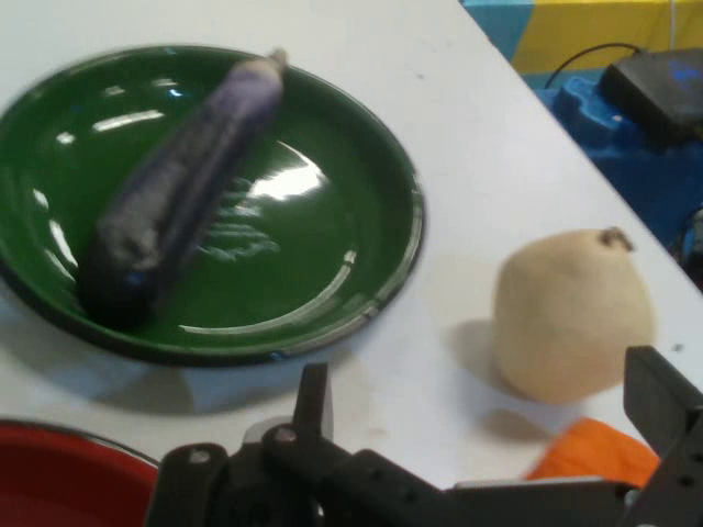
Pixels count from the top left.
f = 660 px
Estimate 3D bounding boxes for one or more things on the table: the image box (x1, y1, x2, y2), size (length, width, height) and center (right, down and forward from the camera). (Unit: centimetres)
beige round fruit: [494, 228, 655, 403]; [6.5, 4.2, 9.1]; [9.5, 3.1, 30.8] cm

